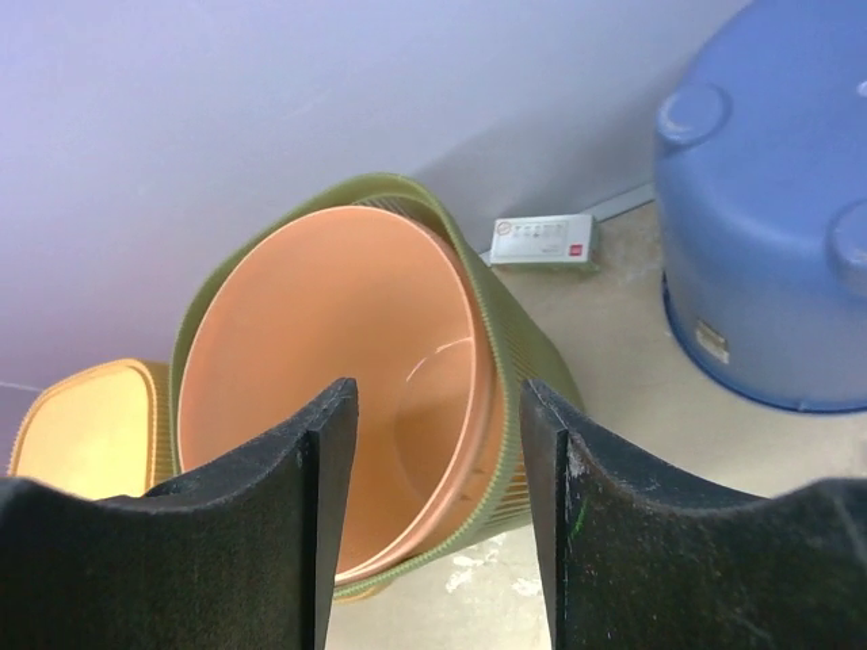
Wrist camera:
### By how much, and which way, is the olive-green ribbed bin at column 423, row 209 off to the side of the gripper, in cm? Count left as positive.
1.1

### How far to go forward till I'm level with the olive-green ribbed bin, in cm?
19.0

